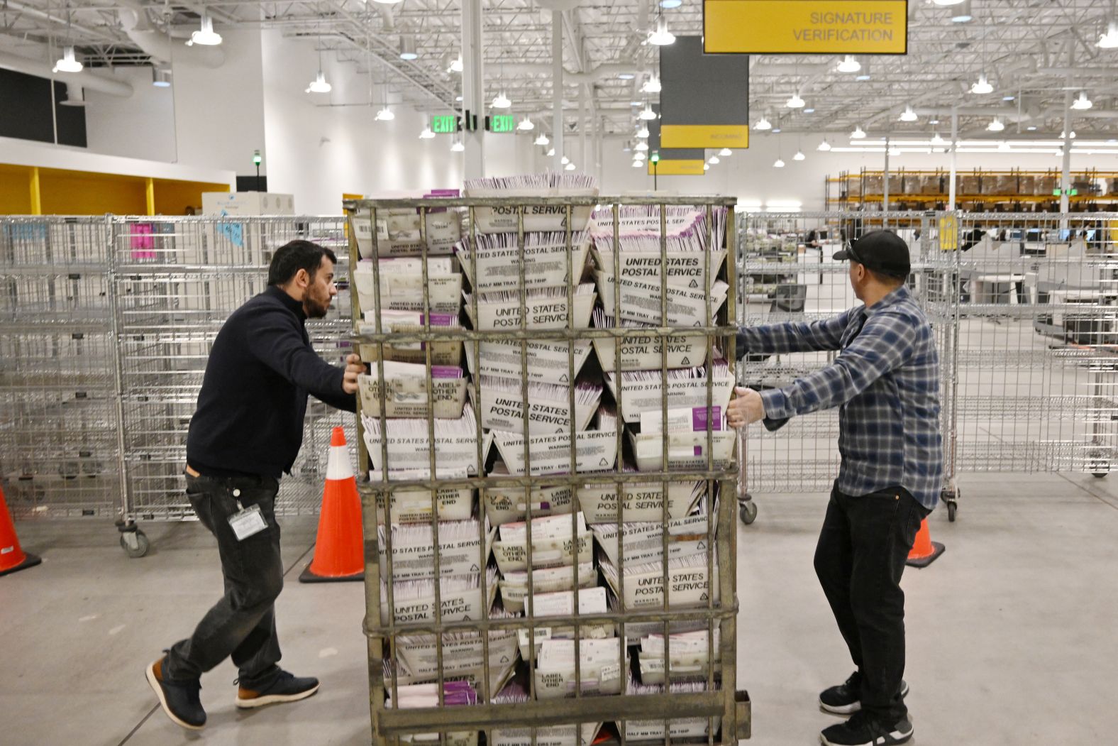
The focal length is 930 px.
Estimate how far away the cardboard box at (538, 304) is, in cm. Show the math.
Endpoints: (466, 313), (597, 297)
True span ≈ 35.2 cm
Span in the image = √((597 - 466)² + (313 - 297)²) = 132 px
Distance from the camera = focal length · true span / span in the image = 930 · 35.2 / 132 = 248.0 cm
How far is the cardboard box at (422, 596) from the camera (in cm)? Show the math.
Endpoints: (380, 606), (496, 593)
True span ≈ 32.2 cm
Span in the image = √((496 - 380)² + (606 - 593)²) = 117 px
Distance from the camera = focal length · true span / span in the image = 930 · 32.2 / 117 = 255.9 cm
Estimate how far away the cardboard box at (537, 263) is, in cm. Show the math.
Endpoints: (456, 254), (590, 248)
True span ≈ 35.8 cm
Span in the image = √((590 - 456)² + (254 - 248)²) = 134 px
Distance from the camera = focal length · true span / span in the image = 930 · 35.8 / 134 = 248.5 cm
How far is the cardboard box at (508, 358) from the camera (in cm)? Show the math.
Endpoints: (466, 355), (590, 353)
True span ≈ 33.3 cm
Span in the image = √((590 - 466)² + (355 - 353)²) = 124 px
Distance from the camera = focal length · true span / span in the image = 930 · 33.3 / 124 = 249.7 cm
